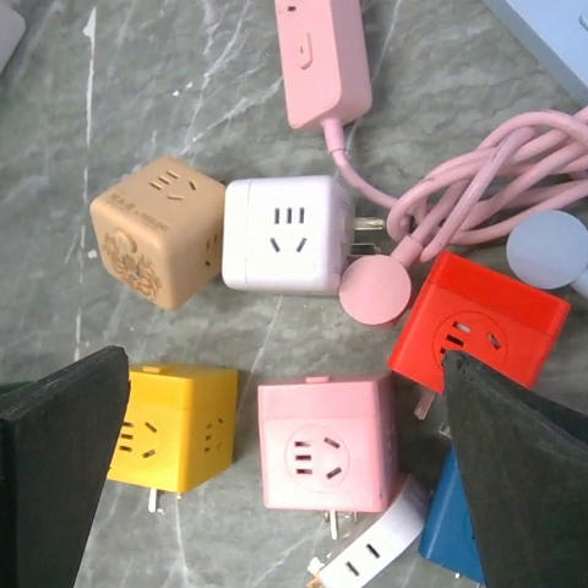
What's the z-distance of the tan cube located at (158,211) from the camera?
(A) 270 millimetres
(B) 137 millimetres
(A)
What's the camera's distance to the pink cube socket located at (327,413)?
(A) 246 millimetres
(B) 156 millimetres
(A)
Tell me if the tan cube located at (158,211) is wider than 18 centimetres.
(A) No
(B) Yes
(A)
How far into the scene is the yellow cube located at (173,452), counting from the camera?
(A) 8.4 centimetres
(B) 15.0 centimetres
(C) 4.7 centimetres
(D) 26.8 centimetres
(D)
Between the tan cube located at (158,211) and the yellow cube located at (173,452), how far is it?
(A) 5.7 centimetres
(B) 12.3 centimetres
(B)
